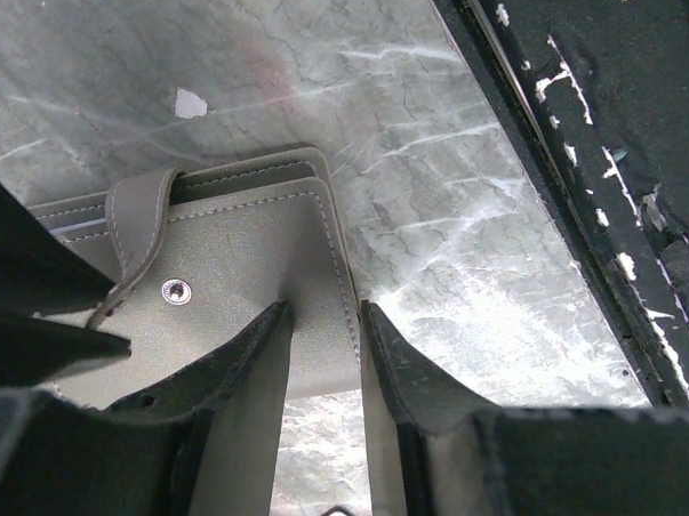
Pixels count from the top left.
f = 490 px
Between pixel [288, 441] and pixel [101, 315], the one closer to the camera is pixel [101, 315].
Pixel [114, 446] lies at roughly 0.04 m from the camera.
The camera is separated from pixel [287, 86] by 0.14 m.
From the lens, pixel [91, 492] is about 0.04 m away.
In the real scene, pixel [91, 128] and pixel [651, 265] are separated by 0.18 m, point to point.
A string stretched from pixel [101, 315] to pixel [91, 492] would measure 0.12 m.
